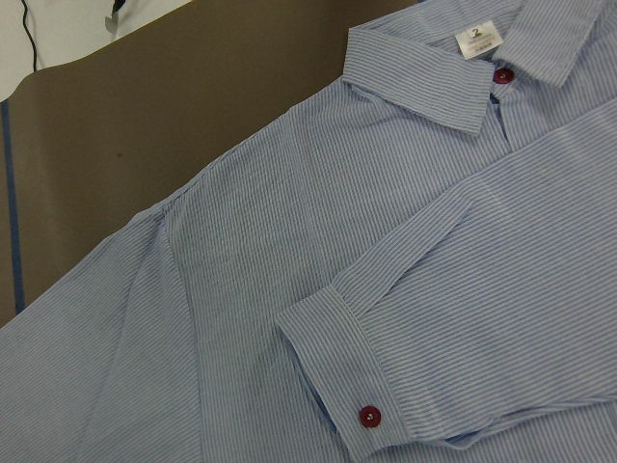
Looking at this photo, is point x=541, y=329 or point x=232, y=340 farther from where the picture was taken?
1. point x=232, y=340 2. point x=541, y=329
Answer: 1. point x=232, y=340
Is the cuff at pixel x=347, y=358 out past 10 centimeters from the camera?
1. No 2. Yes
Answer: 2. Yes
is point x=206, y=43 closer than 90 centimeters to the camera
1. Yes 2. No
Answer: 1. Yes
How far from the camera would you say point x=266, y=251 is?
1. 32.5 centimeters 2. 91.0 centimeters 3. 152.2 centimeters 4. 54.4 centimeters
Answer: 1. 32.5 centimeters
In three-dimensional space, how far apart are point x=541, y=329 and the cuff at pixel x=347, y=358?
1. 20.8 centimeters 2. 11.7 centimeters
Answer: 2. 11.7 centimeters
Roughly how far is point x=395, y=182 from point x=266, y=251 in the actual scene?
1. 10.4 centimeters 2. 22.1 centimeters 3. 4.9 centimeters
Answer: 1. 10.4 centimeters
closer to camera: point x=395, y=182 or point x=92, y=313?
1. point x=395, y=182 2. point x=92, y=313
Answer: 1. point x=395, y=182
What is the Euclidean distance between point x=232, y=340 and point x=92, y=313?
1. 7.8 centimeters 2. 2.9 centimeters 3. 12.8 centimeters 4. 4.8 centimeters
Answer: 3. 12.8 centimeters
